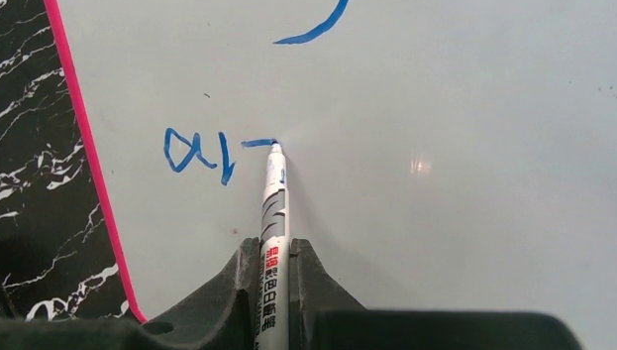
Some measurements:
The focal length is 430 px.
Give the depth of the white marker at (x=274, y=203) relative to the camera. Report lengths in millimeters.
around 159 millimeters
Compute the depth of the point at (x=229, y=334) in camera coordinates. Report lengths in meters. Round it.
around 0.07 meters
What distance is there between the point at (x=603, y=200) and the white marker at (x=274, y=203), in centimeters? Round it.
around 13 centimeters
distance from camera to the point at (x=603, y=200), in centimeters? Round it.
around 17 centimeters
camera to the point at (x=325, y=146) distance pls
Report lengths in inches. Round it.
around 7 inches
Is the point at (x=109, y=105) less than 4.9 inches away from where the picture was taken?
no
